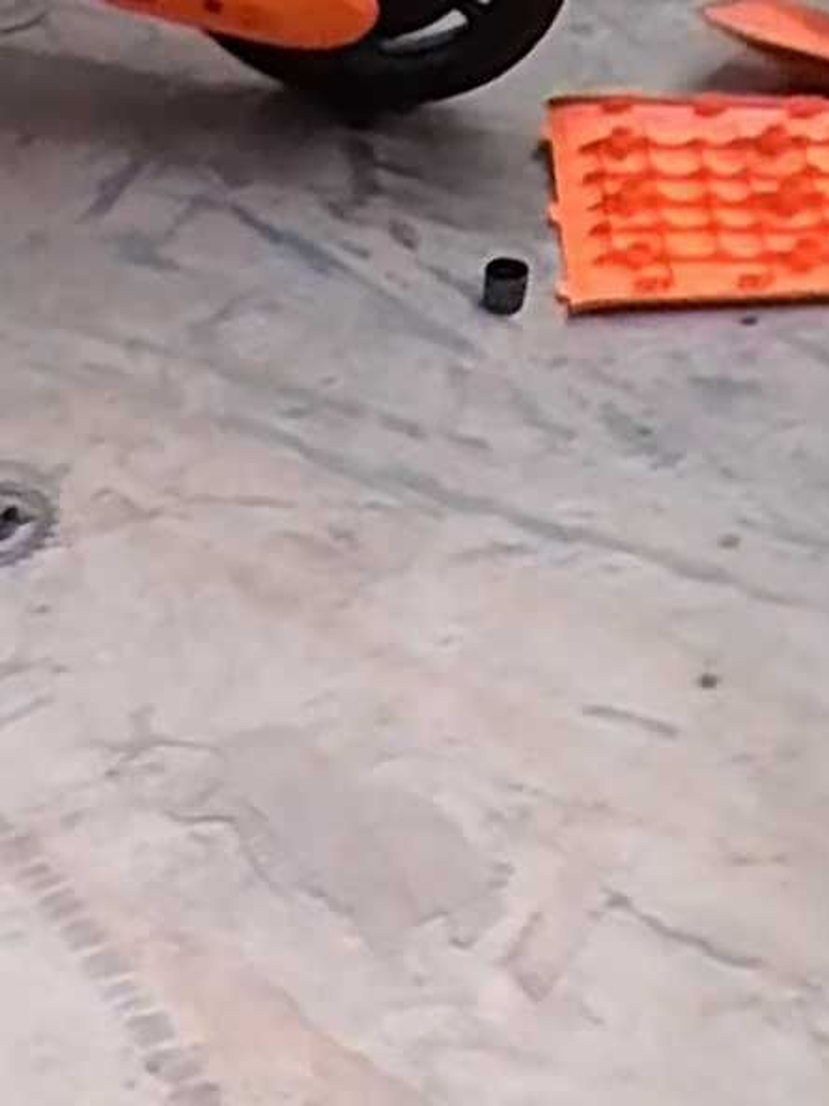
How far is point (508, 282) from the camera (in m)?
1.19
